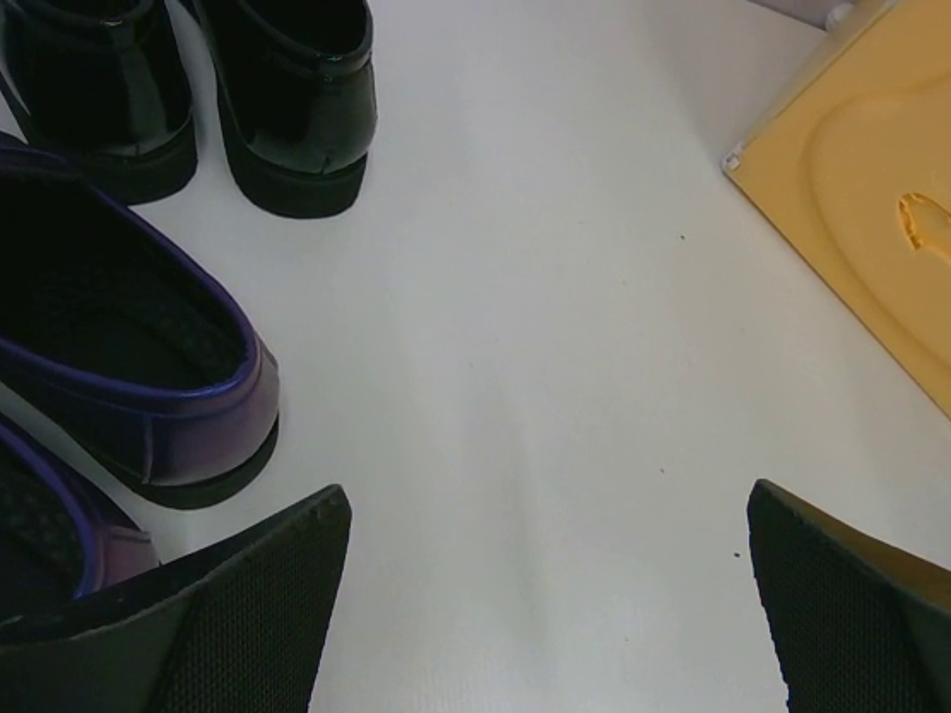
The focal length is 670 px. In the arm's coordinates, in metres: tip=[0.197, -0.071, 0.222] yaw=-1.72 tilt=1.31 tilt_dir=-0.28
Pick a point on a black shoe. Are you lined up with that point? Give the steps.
Black shoe: at (291, 58)
Where the gripper would land if it went straight down: (359, 605)
Offset right in the image: about -0.074 m
Offset up in the image: about 0.222 m
Image right, in the arm's axes = (cos(yaw), sin(yaw)) = (cos(-1.72), sin(-1.72)) = (-0.149, -0.989)
Image up, in the arm's axes = (-sin(yaw), cos(yaw)) = (0.989, -0.149)
Move = offset right * image right + offset up * image up = -0.074 * (-0.149, -0.989) + 0.222 * (0.989, -0.149) = (0.231, 0.040) m
Goal = tip + move = (0.197, -0.071) + (0.231, 0.040) = (0.428, -0.031) m
Length of the move = sqrt(0.231^2 + 0.040^2) = 0.234 m
Lined up (within 0.02 m)? 0.234 >= 0.02, so no
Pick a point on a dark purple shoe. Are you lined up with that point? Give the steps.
Dark purple shoe: at (79, 537)
Where the gripper would land if it went straight down: (359, 605)
Offset right in the image: about -0.105 m
Offset up in the image: about 0.003 m
Image right, in the arm's axes = (cos(yaw), sin(yaw)) = (cos(-1.72), sin(-1.72)) = (-0.149, -0.989)
Image up, in the arm's axes = (-sin(yaw), cos(yaw)) = (0.989, -0.149)
Move = offset right * image right + offset up * image up = -0.105 * (-0.149, -0.989) + 0.003 * (0.989, -0.149) = (0.019, 0.103) m
Goal = tip + move = (0.197, -0.071) + (0.019, 0.103) = (0.216, 0.032) m
Length of the move = sqrt(0.019^2 + 0.103^2) = 0.105 m
Lined up (within 0.02 m)? 0.105 >= 0.02, so no
